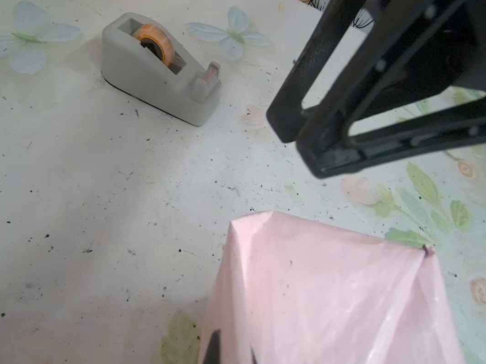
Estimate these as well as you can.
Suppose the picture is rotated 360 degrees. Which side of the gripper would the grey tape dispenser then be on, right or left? Left.
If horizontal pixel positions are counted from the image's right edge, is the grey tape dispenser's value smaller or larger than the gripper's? Larger.
